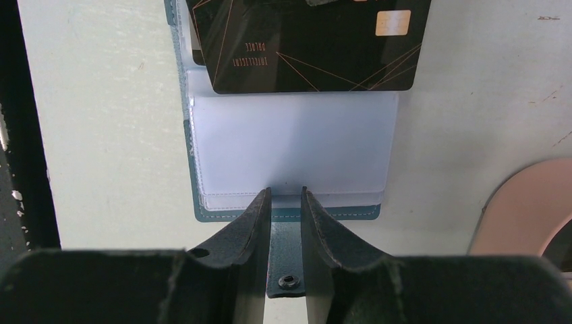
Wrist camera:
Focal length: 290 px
remaining stroke from the jaw tips to the black credit card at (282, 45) (inches) = 1.1
